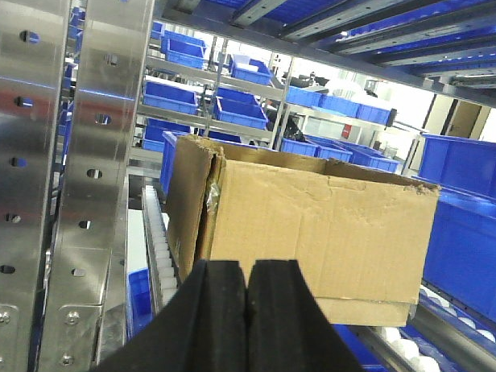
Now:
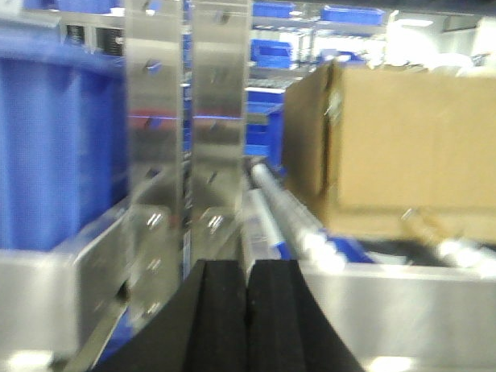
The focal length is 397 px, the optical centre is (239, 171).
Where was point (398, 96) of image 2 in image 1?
[271, 193]
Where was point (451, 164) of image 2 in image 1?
[308, 255]
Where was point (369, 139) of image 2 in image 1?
[242, 230]
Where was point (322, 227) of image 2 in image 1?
hidden
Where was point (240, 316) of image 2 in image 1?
on the gripper
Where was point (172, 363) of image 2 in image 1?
on the gripper
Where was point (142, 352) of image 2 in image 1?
on the gripper
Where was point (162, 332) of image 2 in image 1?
on the gripper
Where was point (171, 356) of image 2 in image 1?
on the gripper
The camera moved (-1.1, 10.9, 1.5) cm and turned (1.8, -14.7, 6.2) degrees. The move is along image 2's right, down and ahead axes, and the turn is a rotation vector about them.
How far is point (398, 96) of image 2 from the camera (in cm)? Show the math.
Match in image 1: (271, 193)
Lens distortion: small
Corrected for the turn = (271, 193) rotated by (-1.8, 14.7, -6.2) degrees = (381, 198)
Shift in y = 198 - 96 = 102 px
Pixels from centre = 198 - 171 = 27 px
Depth = (focal length * move down - pixels from centre * move ahead) / shift = (397 * 10.9 - 27 * 1.5) / 102 = (4327.3 - 40.5) / 102 = 4286.8 / 102 = 42.0 cm
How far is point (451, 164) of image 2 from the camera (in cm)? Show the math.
Match in image 1: (308, 255)
Lens distortion: small
Corrected for the turn = (308, 255) rotated by (-1.8, 14.7, -6.2) degrees = (432, 261)
Shift in y = 261 - 164 = 97 px
Pixels from centre = 261 - 171 = 90 px
Depth = (focal length * move down - pixels from centre * move ahead) / shift = (397 * 10.9 - 90 * 1.5) / 97 = (4327.3 - 135) / 97 = 4192.3 / 97 = 43.2 cm
